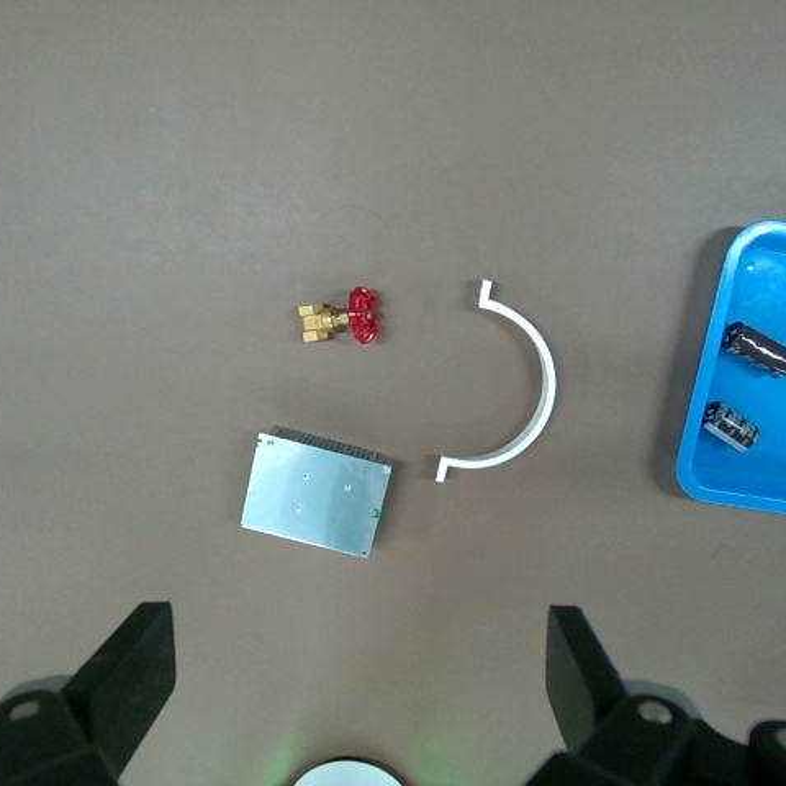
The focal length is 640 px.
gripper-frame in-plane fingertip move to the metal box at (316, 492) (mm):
left: 70, down: 64
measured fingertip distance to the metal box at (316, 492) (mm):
449
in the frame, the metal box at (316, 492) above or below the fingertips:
above
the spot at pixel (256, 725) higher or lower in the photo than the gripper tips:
lower
